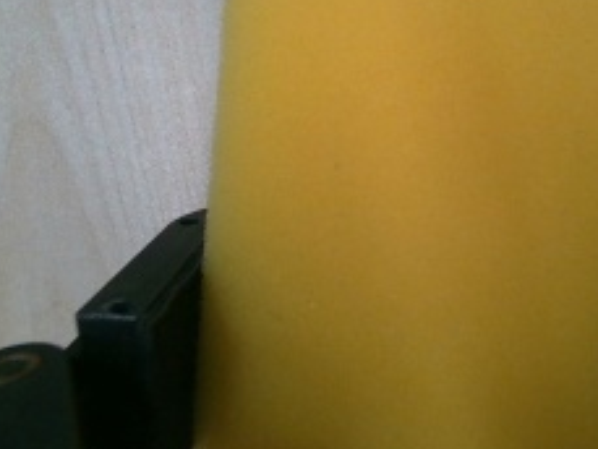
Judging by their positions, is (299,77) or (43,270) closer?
(299,77)

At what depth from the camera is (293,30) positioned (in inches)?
2.89

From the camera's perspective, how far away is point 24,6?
0.411ft

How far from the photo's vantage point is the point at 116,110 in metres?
0.120

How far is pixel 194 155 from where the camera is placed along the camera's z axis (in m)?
0.117

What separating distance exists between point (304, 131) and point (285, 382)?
3.2 centimetres

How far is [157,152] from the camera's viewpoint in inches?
4.65

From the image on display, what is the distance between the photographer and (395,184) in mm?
70

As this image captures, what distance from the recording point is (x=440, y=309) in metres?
0.069

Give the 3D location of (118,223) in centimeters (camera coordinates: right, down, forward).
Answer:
(-3.5, 0.0, 11.8)

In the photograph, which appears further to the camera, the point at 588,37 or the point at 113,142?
the point at 113,142

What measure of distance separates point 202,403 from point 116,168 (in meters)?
0.059

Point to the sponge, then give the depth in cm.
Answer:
[466,184], 6.9 cm

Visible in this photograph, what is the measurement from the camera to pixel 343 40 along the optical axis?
7.2cm

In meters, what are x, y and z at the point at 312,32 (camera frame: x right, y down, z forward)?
(0.002, -0.025, 0.073)

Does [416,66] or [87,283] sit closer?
[416,66]

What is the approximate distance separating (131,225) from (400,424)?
70 millimetres

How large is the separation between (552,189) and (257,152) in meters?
0.038
